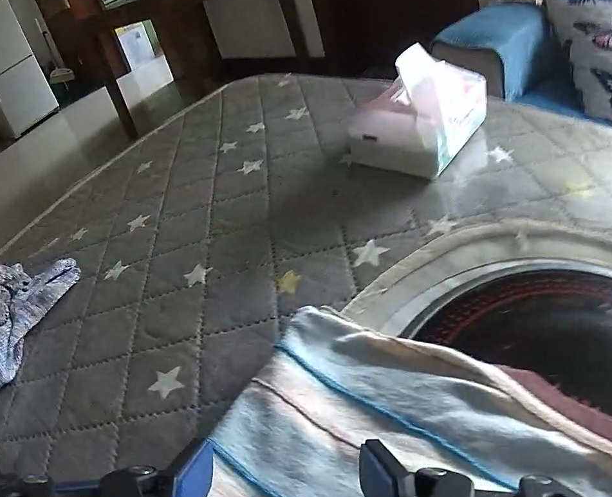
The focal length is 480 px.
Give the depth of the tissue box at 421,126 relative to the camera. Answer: 37.2 centimetres from the camera.
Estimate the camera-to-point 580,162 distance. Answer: The camera is 38.4 centimetres from point 580,162.
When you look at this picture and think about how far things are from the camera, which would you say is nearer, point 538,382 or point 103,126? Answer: That's point 538,382.
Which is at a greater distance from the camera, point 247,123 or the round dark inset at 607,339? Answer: Point 247,123 is the farther one.
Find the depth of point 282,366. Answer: 25.2 centimetres or so.
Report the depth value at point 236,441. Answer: Roughly 22.2 centimetres from the viewpoint.
